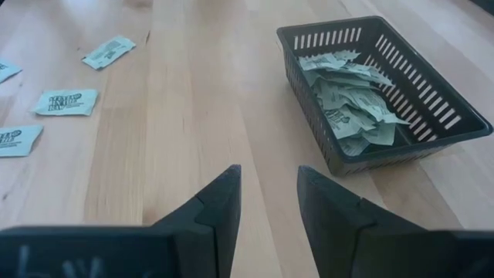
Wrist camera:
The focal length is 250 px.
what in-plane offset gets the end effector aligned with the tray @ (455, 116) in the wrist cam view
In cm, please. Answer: Shift 14.9 centimeters to the right and 0.6 centimeters up.
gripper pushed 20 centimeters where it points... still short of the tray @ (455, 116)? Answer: No.
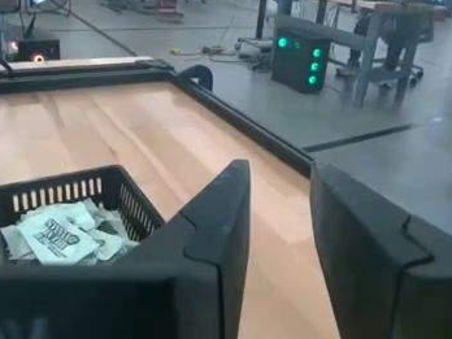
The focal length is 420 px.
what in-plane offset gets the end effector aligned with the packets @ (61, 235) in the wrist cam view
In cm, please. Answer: Shift 13.7 centimeters to the left and 13.0 centimeters down.
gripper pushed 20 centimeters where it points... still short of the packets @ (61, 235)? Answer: No.
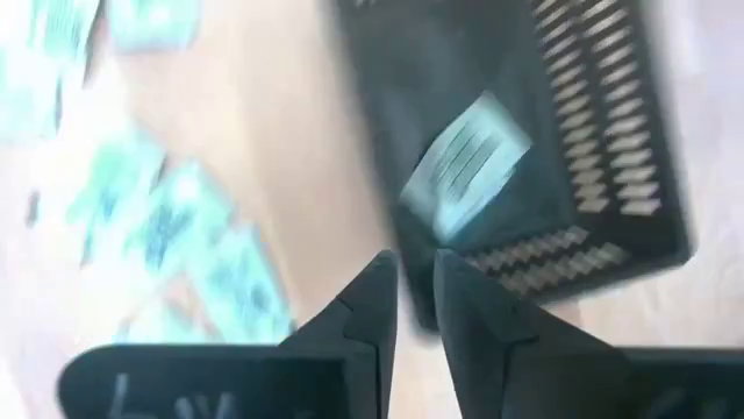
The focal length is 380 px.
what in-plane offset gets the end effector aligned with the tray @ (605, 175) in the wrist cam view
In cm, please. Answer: Shift 9.6 centimeters to the right and 1.2 centimeters up.
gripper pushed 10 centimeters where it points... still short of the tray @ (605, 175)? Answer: No.
